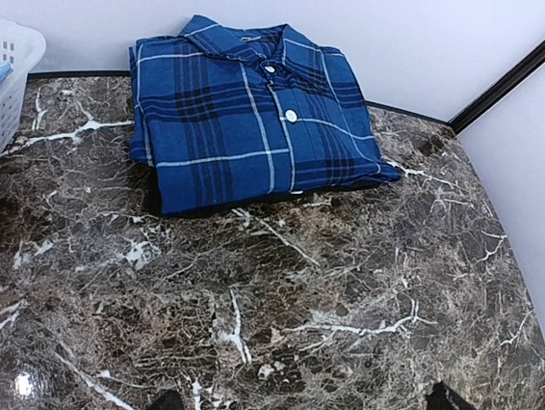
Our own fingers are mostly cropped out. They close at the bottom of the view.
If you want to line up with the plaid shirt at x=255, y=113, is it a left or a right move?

It's left for the plaid shirt.

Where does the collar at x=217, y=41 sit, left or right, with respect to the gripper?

I'm going with left.

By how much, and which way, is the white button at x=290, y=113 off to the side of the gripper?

1.3 cm to the left, roughly.

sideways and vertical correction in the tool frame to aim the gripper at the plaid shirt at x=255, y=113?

The gripper should go 4.5 cm to the left and 7.0 cm up.

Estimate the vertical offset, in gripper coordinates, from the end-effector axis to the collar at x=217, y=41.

For the arm to point straight at the collar at x=217, y=41, its up/down shift in the tool frame is 14.9 cm up.

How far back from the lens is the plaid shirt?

It's about 29.1 cm away.

